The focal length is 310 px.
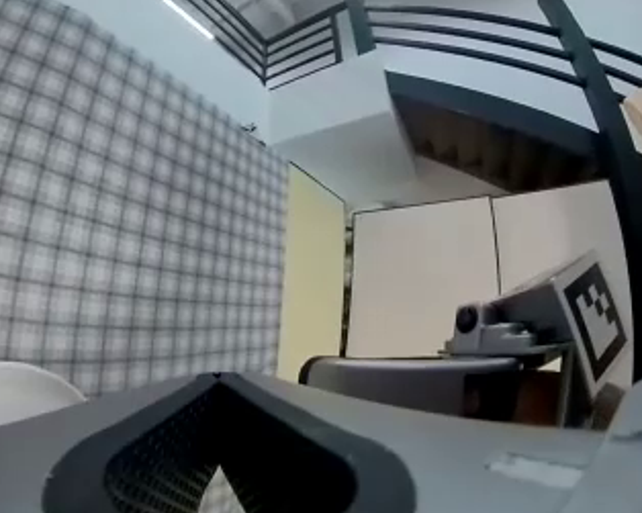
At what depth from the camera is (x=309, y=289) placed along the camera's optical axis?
5.231 feet

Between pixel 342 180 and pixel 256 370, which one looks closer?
pixel 256 370

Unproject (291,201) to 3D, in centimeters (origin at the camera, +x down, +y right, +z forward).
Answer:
(-25.8, -13.2, 145.7)

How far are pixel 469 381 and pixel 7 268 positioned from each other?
692mm

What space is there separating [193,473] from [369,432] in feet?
0.20

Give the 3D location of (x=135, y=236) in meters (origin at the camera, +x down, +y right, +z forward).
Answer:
(-0.043, -0.459, 0.682)

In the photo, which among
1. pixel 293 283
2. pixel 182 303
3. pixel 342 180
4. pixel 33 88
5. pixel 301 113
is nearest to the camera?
pixel 33 88

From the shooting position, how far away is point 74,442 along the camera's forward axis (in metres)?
0.05

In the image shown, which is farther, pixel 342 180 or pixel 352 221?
pixel 342 180

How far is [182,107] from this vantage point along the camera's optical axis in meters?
0.84

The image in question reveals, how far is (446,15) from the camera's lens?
2.12m

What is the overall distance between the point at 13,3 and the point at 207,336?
1.09 m

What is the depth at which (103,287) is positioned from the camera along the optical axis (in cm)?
59.5

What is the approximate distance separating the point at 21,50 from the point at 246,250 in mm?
947

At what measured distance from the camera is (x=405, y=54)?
2.34m

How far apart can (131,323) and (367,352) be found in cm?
158.5

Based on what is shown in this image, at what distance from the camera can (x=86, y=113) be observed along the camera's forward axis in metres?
0.53

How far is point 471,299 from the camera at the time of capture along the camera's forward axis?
186.0 centimetres

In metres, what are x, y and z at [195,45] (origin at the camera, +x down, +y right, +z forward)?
(-1.504, -0.792, 1.754)

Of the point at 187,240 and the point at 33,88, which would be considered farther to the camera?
the point at 187,240

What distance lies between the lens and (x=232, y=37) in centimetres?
235.8

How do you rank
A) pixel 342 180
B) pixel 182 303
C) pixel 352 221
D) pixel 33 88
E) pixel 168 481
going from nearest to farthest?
1. pixel 168 481
2. pixel 33 88
3. pixel 182 303
4. pixel 352 221
5. pixel 342 180

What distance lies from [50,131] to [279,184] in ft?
3.28
